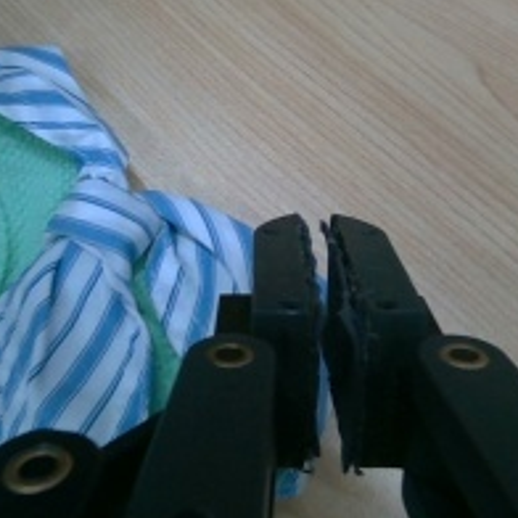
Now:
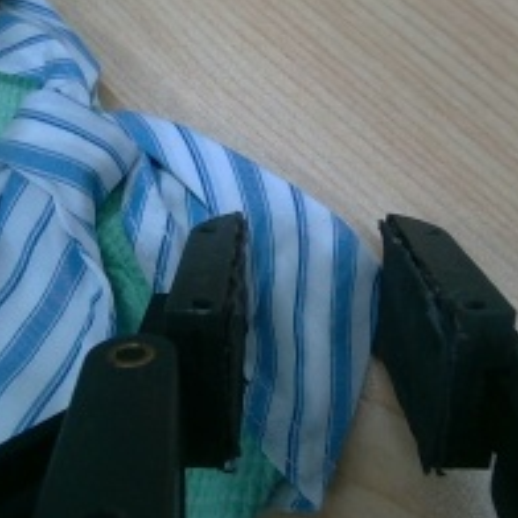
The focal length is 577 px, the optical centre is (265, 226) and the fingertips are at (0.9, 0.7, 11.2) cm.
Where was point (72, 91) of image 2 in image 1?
[115, 179]
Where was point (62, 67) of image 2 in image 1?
[105, 156]
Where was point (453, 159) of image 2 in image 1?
[402, 230]
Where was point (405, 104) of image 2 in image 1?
[365, 187]
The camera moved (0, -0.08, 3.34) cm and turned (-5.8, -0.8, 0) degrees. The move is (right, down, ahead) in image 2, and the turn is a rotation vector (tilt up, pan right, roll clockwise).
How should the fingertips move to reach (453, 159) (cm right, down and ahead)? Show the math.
Same point in image 1: (402, 230)
Lens distortion: small
Without the rotation = (402, 230) rotated by (5.8, 0.8, 0) degrees = (411, 171)
Parallax in x = 411 − 453 = -42 px
Pixels from centre = 411 − 265 = 146 px
Depth = (focal length × move right − pixels from centre × move ahead) ÷ parallax = (577 × 0 − 146 × 3.34) ÷ (-42) = (0 − 487.64) ÷ (-42) = -487.64 ÷ (-42) = 11.6 cm
Right of the camera = (x − centre x) × depth ÷ focal length = (453 − 265) × 11.6 ÷ 577 = 3.8 cm
Down from the camera = (y − centre y) × depth ÷ focal length = (159 − 226) × 11.6 ÷ 577 = -1.3 cm
From the fingertips = (right, down, depth) − fingertips = (3.8, -1.3, 11.6) − (0.9, 0.7, 11.2) = (2.9, -2.0, 0.4) cm
Between the fingers? no
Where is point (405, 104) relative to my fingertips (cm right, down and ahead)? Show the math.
Same point in image 1: (365, 187)
Lens distortion: small
Without the rotation = (365, 187) rotated by (5.8, 0.8, 0) degrees = (375, 128)
Parallax in x = 375 − 405 = -30 px
Pixels from centre = 375 − 265 = 110 px
Depth = (focal length × move right − pixels from centre × move ahead) ÷ parallax = (577 × 0 − 110 × 3.34) ÷ (-30) = (0 − 367.4) ÷ (-30) = -367.4 ÷ (-30) = 12.2 cm
Right of the camera = (x − centre x) × depth ÷ focal length = (405 − 265) × 12.2 ÷ 577 = 3.0 cm
Down from the camera = (y − centre y) × depth ÷ focal length = (104 − 226) × 12.2 ÷ 577 = -2.6 cm
From the fingertips = (right, down, depth) − fingertips = (3.0, -2.6, 12.2) − (0.9, 0.7, 11.2) = (2.1, -3.3, 1.0) cm
Between the fingers? no
